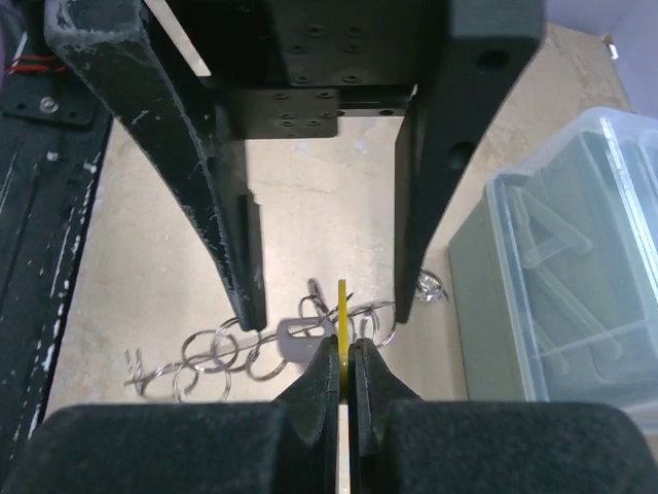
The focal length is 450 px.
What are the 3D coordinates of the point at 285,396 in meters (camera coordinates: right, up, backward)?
(-0.008, -0.029, -0.088)

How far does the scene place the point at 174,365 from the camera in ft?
1.168

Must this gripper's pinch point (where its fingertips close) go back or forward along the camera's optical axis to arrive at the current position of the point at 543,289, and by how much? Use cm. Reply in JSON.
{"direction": "forward", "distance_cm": 16.2}

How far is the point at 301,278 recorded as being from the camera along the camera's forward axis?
0.414m

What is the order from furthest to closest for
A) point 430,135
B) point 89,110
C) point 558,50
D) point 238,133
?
point 558,50, point 89,110, point 238,133, point 430,135

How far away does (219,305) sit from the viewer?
0.385m

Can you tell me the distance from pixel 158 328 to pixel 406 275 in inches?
10.63

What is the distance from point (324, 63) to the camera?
12.7 centimetres

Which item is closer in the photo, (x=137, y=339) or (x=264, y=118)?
(x=264, y=118)

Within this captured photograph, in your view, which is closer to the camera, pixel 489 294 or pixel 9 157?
pixel 489 294

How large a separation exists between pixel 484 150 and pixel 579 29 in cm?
41.8

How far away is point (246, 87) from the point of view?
14.6 centimetres

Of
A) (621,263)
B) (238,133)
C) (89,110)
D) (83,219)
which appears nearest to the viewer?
(238,133)

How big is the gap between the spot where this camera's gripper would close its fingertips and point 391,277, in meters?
0.295

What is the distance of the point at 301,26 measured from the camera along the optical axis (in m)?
0.109

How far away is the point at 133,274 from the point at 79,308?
0.046 m

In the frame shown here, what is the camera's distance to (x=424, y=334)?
419mm

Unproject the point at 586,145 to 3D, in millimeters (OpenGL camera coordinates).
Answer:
(176, 69, -295)

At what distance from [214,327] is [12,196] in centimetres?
19.8

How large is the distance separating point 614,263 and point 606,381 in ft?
0.232

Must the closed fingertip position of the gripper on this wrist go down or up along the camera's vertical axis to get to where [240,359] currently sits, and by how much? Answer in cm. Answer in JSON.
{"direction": "down", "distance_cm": 6.4}

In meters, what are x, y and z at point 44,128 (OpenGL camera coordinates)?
(-0.254, 0.106, -0.413)

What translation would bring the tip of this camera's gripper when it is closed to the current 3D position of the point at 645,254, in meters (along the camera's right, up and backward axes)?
(0.176, 0.024, -0.098)

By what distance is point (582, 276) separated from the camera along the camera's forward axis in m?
0.283

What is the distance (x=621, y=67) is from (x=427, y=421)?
917 mm

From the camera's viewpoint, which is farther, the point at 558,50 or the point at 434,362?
the point at 558,50

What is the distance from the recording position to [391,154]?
0.506 metres
